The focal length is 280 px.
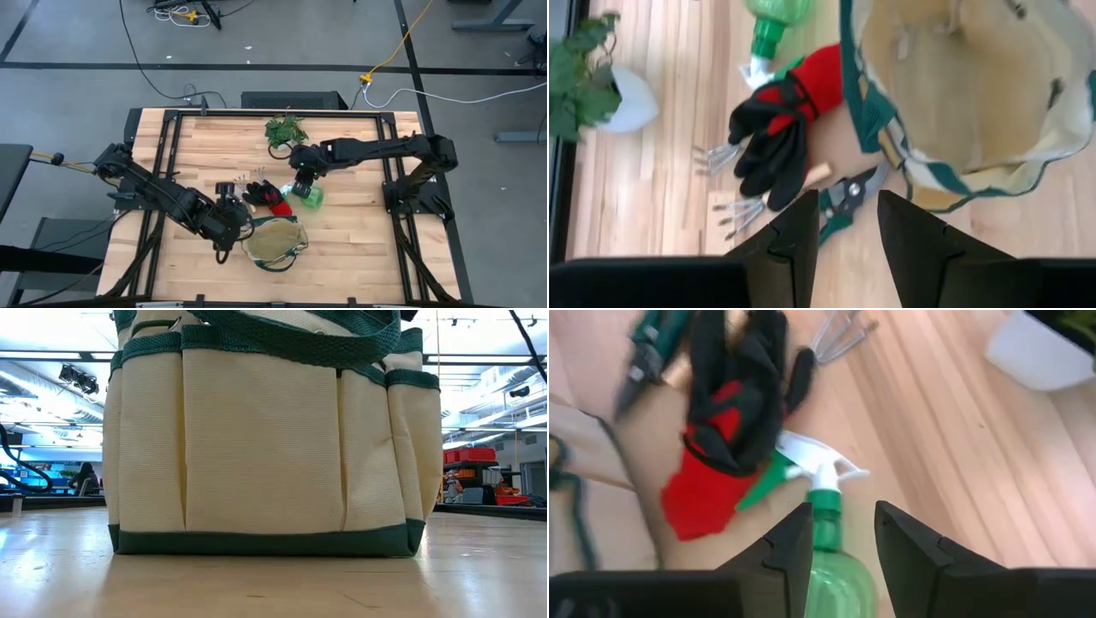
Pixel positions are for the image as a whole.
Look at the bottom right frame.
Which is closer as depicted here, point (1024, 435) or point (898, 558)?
point (898, 558)

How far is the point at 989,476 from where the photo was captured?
0.23 meters

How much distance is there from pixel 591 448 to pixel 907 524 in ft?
0.85

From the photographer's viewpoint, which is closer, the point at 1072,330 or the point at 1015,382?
the point at 1072,330

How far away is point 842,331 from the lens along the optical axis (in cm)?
24.8

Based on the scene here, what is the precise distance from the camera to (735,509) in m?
0.22

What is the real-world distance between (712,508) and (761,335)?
0.13m

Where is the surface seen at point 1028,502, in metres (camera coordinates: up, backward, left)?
(-0.031, -0.228, -0.174)

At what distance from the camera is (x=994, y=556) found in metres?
0.23

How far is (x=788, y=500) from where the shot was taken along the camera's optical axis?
24.3 centimetres

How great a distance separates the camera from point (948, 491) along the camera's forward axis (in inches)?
9.19

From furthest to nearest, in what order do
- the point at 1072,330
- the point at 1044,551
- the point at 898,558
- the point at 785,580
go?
1. the point at 1044,551
2. the point at 1072,330
3. the point at 898,558
4. the point at 785,580

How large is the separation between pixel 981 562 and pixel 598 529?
9.24 inches

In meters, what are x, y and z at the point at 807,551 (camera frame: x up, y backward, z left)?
(-0.026, -0.083, 0.004)

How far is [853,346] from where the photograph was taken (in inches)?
9.72

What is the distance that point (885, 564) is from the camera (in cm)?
9.4

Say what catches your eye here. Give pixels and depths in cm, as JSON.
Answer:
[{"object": "green spray bottle", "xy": [834, 565], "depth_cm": 18.0}]

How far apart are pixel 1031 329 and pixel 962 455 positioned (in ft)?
0.33
